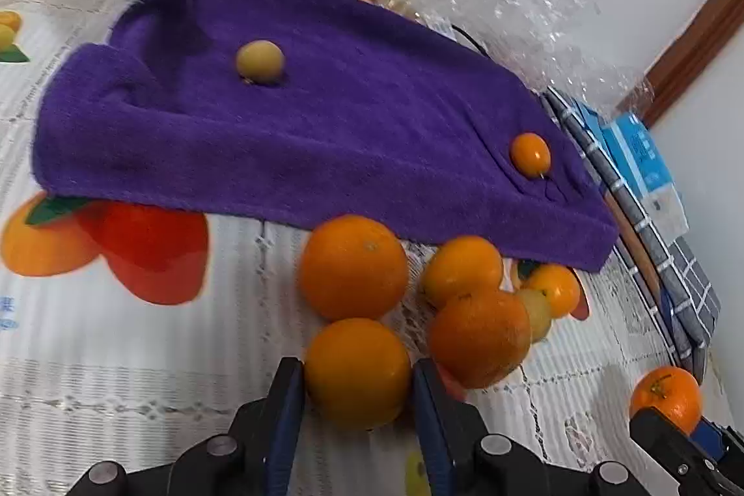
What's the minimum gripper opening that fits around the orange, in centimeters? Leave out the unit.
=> 3.1
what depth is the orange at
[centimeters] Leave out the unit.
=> 10.9
